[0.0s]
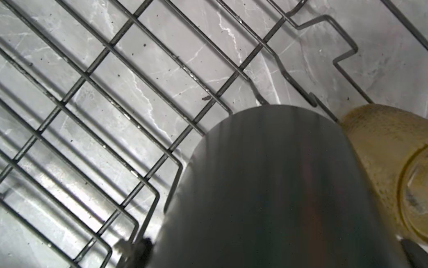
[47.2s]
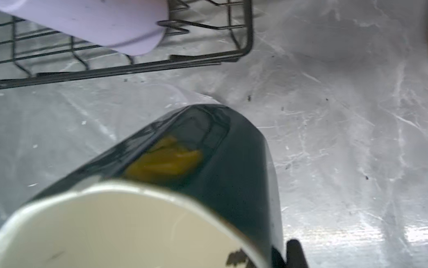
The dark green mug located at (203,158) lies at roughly ninety-five millimetres from the camera.
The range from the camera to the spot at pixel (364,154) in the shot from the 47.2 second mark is two hundred fifty-six millimetres.
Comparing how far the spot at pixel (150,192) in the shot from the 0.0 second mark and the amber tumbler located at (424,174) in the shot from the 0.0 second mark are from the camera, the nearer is the amber tumbler located at (424,174) in the shot from the 0.0 second mark.
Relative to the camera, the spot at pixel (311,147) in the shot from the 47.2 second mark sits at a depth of two hundred eighty-one millimetres.
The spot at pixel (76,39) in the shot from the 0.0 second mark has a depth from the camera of two hundred thirty-one millimetres.
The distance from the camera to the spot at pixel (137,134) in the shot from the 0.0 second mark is two hundred thirty-six millimetres.
